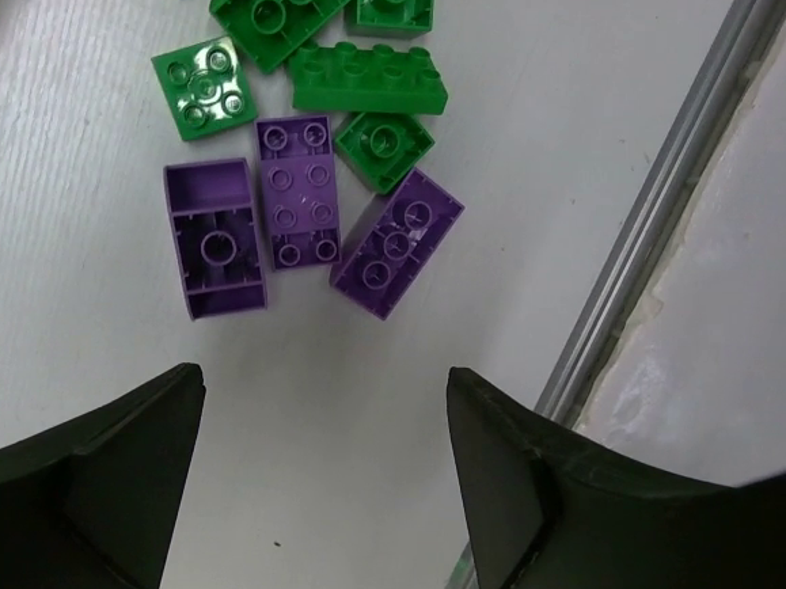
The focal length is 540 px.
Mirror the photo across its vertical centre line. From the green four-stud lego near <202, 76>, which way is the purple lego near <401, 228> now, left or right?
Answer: left
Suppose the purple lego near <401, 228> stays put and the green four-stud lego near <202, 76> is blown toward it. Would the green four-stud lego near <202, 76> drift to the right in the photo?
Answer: yes
